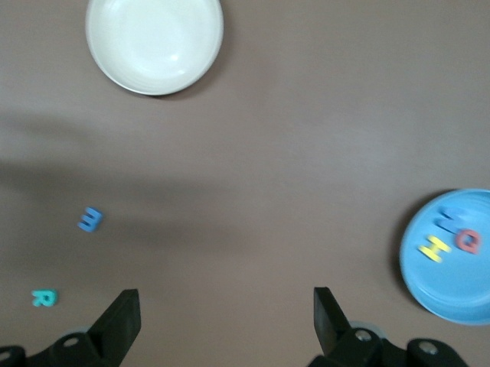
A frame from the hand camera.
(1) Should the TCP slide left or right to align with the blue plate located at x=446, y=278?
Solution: Right.
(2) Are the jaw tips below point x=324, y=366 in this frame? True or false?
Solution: False.
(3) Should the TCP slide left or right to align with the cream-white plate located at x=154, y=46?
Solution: Left.
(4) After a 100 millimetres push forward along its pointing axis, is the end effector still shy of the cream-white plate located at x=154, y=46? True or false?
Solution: True.
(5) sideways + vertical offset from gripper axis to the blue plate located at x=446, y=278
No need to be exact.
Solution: Right 31 centimetres, then down 11 centimetres.
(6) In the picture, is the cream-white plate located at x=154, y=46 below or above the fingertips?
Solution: Above.
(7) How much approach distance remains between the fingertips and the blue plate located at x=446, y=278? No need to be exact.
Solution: About 26 centimetres.
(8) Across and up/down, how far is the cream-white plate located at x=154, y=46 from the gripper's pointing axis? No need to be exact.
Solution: Left 13 centimetres, then up 24 centimetres.
